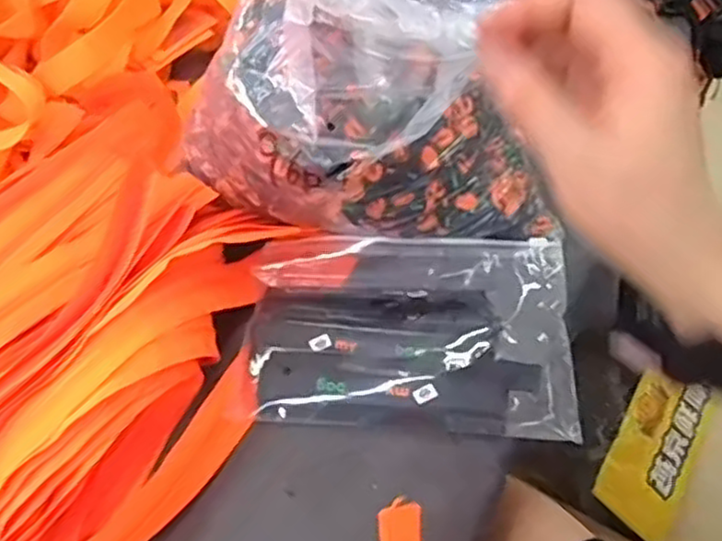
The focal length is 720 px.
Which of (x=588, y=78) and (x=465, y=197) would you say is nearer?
(x=588, y=78)

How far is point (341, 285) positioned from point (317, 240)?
0.034 m

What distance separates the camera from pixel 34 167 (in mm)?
505

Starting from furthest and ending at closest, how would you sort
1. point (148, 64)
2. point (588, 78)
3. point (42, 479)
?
point (148, 64)
point (42, 479)
point (588, 78)

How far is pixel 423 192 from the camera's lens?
429 millimetres

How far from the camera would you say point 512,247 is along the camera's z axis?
46.6 cm

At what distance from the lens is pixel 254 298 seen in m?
0.449

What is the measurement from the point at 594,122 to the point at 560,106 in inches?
0.55

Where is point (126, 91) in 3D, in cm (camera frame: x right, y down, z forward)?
(-18.6, -14.2, 56.1)

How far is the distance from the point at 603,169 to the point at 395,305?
0.205 m

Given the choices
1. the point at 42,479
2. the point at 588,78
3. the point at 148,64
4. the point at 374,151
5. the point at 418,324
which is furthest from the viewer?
the point at 148,64

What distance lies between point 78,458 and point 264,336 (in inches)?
5.07

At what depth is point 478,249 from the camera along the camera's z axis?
1.529 ft

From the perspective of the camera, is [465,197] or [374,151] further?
[465,197]

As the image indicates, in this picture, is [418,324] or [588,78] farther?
[418,324]

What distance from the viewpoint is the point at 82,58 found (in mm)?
566

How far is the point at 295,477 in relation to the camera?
0.393 m

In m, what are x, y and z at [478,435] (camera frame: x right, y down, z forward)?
(0.065, 0.092, 0.405)

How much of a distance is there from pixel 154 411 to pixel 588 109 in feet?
0.950

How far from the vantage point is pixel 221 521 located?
1.241 ft

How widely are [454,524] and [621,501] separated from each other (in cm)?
59.4

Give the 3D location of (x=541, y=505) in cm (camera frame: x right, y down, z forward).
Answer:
(13.8, 18.0, 55.9)

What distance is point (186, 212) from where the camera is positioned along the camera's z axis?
0.438 m
